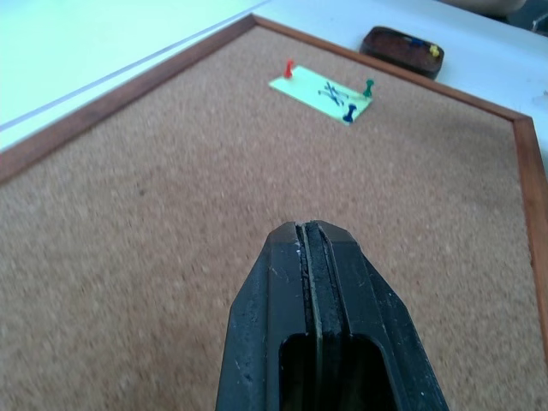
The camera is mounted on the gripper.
### The spot at pixel (488, 331) vs the spot at pixel (485, 170), which is nearer the lens? Reply in plain English.
It's the spot at pixel (488, 331).

### Along the camera's optical axis, how much farther is the yellow pin at (435, 51) than the spot at pixel (9, 326) in centimeters? A rough figure will do. Reply in plain English.
Just about 26 centimetres.

### Which of these two is further from the camera: the spot at pixel (300, 116), the spot at pixel (241, 14)? Reply in plain English.
The spot at pixel (241, 14), I'd say.

